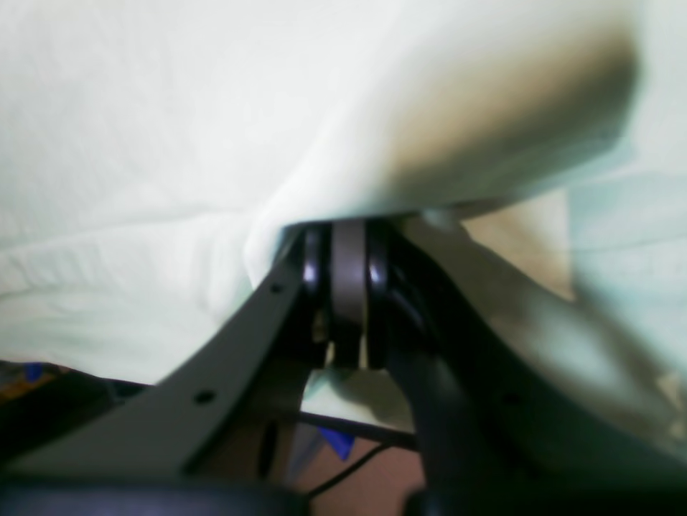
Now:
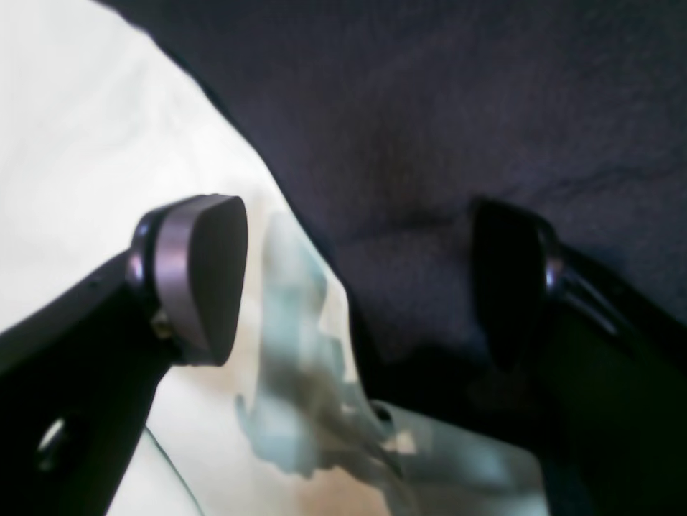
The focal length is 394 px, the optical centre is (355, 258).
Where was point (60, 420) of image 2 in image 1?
on the gripper
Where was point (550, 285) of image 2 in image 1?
on the gripper
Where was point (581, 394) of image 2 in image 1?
on the gripper
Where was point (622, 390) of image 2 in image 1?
on the gripper
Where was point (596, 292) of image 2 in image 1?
on the gripper
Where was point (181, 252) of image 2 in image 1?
moved
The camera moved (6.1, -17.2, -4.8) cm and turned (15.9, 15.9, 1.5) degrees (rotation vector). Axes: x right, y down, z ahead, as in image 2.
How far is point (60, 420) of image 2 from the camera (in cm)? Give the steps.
Match in image 1: it moves with the camera, so can't triangulate
Estimated depth ≈ 5.8 cm
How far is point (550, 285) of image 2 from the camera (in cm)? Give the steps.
Match in image 1: it moves with the camera, so can't triangulate
Estimated depth ≈ 7.2 cm
